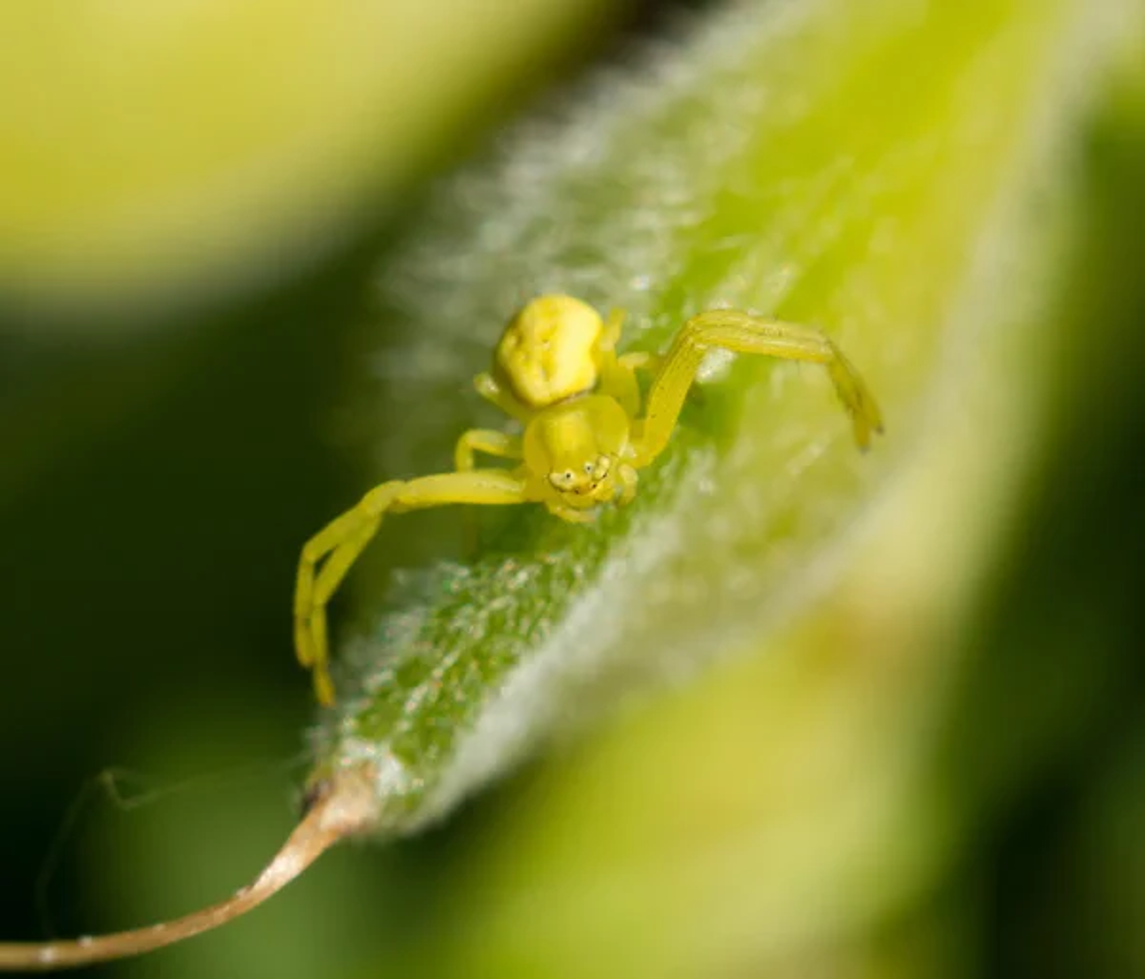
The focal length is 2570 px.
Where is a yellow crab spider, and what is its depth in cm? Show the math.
Position in the image: (563, 434)
Edge pixels: (300, 565), (815, 331)
Size in the image = √((815 − 300)² + (565 − 331)²) = 566 px
Physical size ≈ 1.3 cm
Depth = focal length × physical size / size in the image = 2570 × 1.3 / 566 = 5.9 cm
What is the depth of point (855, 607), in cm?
7.6
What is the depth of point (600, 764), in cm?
7.5
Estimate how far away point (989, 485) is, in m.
0.077
